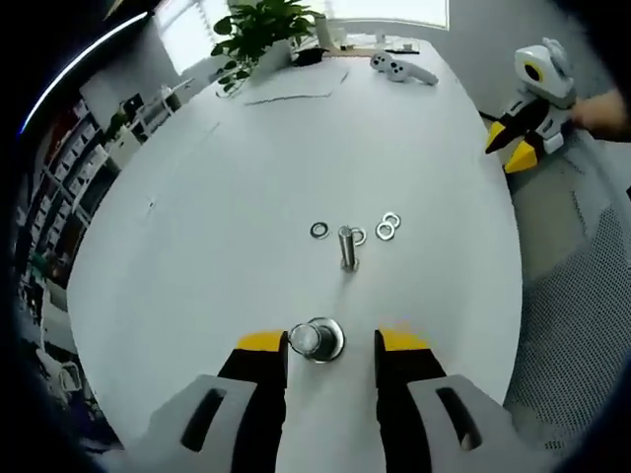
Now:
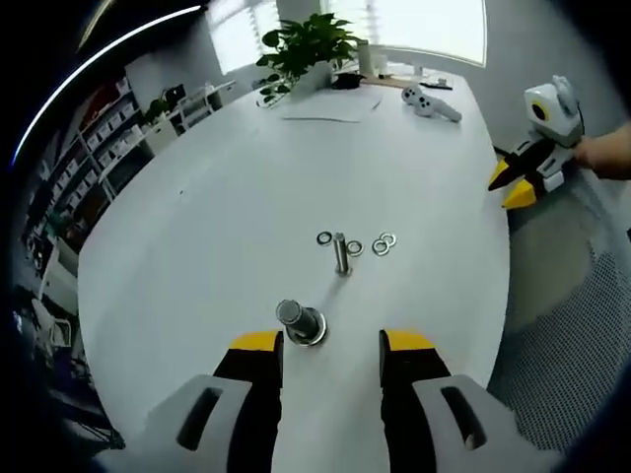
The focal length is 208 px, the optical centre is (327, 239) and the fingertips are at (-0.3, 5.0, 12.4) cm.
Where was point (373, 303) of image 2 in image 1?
[386, 296]
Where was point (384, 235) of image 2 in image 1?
[386, 216]
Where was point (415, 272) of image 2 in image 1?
[426, 255]
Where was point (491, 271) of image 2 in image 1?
[502, 241]
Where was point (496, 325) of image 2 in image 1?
[515, 298]
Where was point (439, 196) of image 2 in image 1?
[434, 166]
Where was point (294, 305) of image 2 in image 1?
[311, 331]
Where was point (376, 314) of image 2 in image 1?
[393, 309]
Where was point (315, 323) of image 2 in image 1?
[332, 337]
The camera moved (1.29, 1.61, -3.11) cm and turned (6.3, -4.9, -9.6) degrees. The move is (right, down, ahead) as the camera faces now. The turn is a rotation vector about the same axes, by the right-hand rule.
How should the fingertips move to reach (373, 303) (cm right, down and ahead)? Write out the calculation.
Same point in image 1: (386, 296)
Lens distortion: small
Corrected for the turn = (386, 296) rotated by (-6.3, 4.9, 9.6) degrees = (395, 335)
Disparity in y = 335 - 303 = 32 px
Pixels from centre = 335 - 239 = 96 px
Depth = (focal length * move down - pixels from centre * move ahead) / disparity = (208 * 1.61 - 96 * (-3.11)) / 32 = (334.88 - (-298.56)) / 32 = 633.44 / 32 = 19.8 cm
Right of the camera ~ 4.6 cm
Down from the camera ~ 6.3 cm
Offset = (right, down, depth) - fingertips = (4.6, 6.3, 19.8) - (-0.3, 5.0, 12.4) = (4.9, 1.3, 7.4) cm
Between the fingers? no
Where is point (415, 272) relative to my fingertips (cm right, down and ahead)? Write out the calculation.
Same point in image 1: (426, 255)
Lens distortion: small
Corrected for the turn = (426, 255) rotated by (-6.3, 4.9, 9.6) degrees = (445, 299)
Disparity in x = 445 - 415 = 30 px
Pixels from centre = 445 - 327 = 118 px
Depth = (focal length * move right - pixels from centre * move ahead) / disparity = (208 * 1.29 - 118 * (-3.11)) / 30 = (268.32 - (-366.98)) / 30 = 635.3 / 30 = 21.2 cm
Right of the camera ~ 9.7 cm
Down from the camera ~ 3.6 cm
Offset = (right, down, depth) - fingertips = (9.7, 3.6, 21.2) - (-0.3, 5.0, 12.4) = (10.0, -1.4, 8.8) cm
Between the fingers? no
